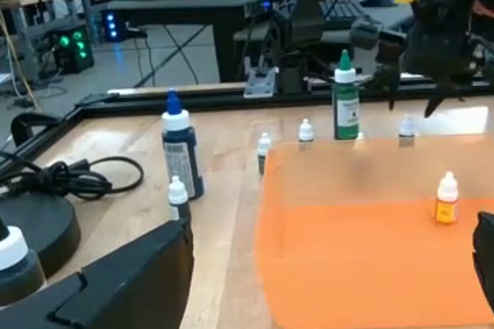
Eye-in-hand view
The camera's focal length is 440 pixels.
Should the photographer's focus distance for the blue-topped bottle @ (178, 132) be set farther or nearer compared with that for the small dark food coloring bottle @ (8, 273)? Farther.
To slide the blue-topped bottle @ (178, 132) away from the small dark food coloring bottle @ (8, 273), which way do I push it, left or right, from the camera's view? Right.
If a sheet slid horizontally across the camera's lens and covered the blue-topped bottle @ (178, 132) before the small dark food coloring bottle @ (8, 273), which side did it come in from, left or right? Right.
